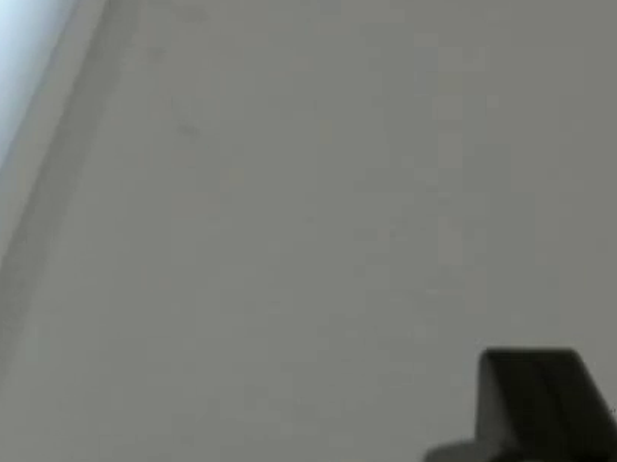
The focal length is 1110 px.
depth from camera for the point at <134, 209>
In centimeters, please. Approx. 38.0 centimeters.
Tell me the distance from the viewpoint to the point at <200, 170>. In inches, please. Approx. 15.6 inches.
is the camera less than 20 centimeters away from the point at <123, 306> No.
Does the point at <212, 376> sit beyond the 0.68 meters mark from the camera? No.
